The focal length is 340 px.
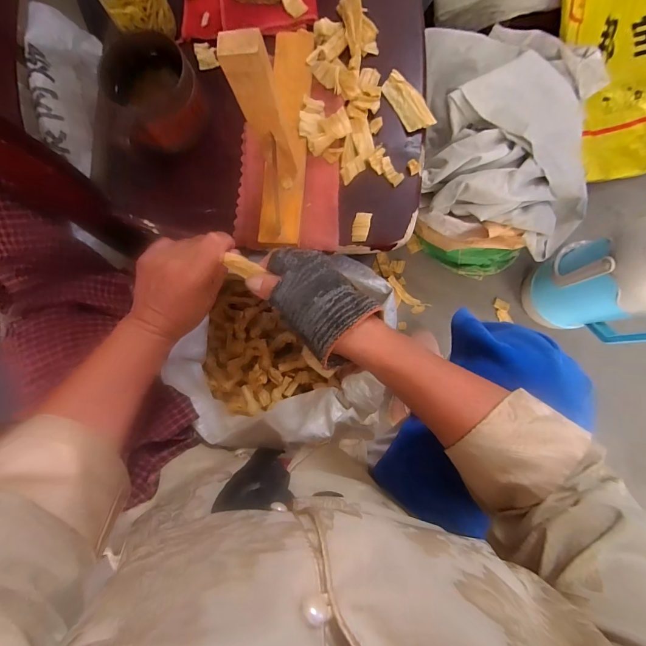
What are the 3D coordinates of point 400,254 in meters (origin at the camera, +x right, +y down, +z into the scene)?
(0.186, -0.164, 0.825)

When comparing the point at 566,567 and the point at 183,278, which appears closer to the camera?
the point at 566,567

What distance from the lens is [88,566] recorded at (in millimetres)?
256

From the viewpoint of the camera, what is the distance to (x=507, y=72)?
2.074ft

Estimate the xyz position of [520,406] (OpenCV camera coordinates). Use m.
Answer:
(0.155, 0.065, 0.270)

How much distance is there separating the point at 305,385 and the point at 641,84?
3.456 ft

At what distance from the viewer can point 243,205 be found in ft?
1.372

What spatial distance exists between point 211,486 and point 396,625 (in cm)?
24.6

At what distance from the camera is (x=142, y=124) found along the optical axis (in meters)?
0.369

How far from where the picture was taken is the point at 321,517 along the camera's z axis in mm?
189

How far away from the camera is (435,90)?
0.690m

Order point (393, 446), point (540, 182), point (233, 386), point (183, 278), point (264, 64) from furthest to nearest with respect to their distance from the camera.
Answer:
point (540, 182), point (233, 386), point (393, 446), point (183, 278), point (264, 64)

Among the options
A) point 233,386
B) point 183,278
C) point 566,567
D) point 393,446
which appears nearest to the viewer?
point 566,567

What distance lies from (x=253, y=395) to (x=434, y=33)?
29.05 inches

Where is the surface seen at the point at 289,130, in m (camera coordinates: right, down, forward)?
(-0.038, -0.222, 0.396)

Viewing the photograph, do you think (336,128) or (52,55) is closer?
(336,128)

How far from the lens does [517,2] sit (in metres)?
0.715

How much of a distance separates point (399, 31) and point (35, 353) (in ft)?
1.938

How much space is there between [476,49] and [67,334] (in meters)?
0.825

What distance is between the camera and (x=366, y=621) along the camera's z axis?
0.146 m

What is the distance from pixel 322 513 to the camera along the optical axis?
0.632 feet

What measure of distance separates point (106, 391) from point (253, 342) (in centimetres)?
29.5

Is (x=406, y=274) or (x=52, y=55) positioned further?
(x=406, y=274)
